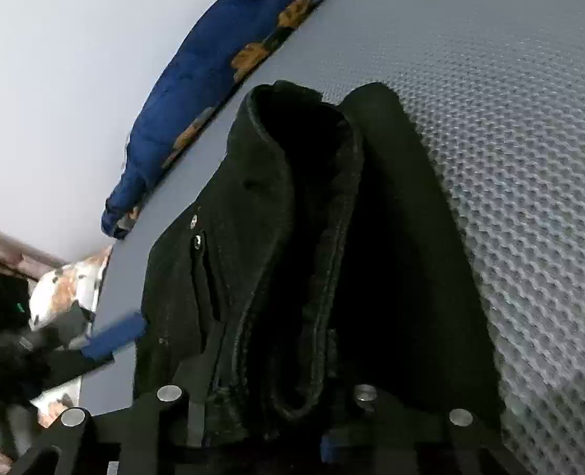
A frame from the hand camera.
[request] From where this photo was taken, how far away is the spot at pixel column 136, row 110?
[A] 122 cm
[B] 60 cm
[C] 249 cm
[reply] B
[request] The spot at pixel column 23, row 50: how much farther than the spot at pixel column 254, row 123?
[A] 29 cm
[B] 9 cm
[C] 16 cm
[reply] A
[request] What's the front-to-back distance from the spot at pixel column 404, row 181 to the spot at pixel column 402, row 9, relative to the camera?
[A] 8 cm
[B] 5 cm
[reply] A
